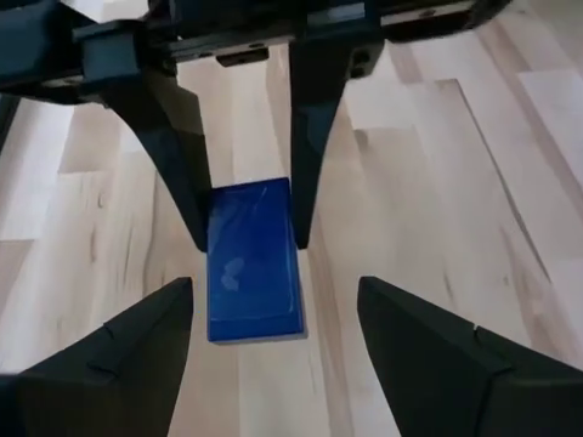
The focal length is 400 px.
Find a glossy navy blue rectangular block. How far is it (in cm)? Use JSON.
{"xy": [254, 295], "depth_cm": 14.0}
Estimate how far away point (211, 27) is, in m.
0.141
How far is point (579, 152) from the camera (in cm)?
25.7
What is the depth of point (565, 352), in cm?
19.7
